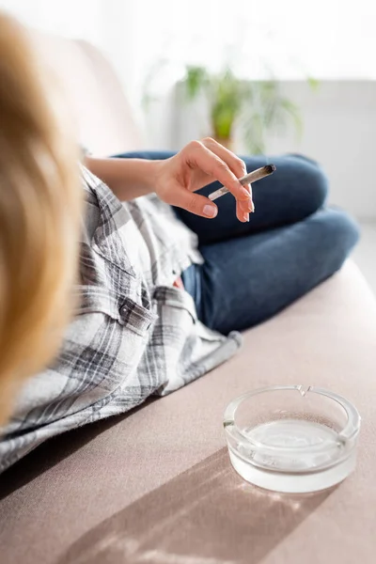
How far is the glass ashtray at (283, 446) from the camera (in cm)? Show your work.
Endpoints: (223, 426), (360, 426)
Actual size ≈ 12.7 cm
Apparent size = 360 − 223 = 137 px
Focal length ≈ 660 px
Depth = focal length × actual size / apparent size = 660 × 12.7 / 137 = 61.2 cm
